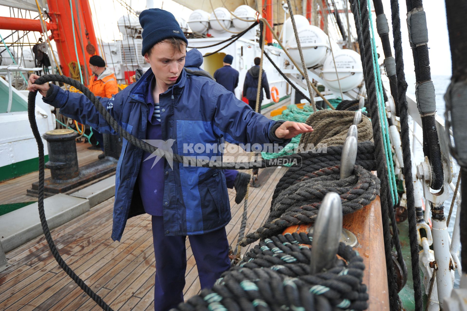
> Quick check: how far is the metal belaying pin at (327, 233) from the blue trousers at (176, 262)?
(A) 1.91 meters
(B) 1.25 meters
(B)
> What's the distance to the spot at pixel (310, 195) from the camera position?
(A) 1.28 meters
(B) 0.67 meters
(A)
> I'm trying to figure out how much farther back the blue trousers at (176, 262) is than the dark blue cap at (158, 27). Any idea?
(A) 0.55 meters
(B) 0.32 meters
(B)
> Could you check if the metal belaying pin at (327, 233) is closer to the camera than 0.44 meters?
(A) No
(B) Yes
(A)
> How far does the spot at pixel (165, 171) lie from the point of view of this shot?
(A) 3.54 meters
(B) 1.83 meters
(B)
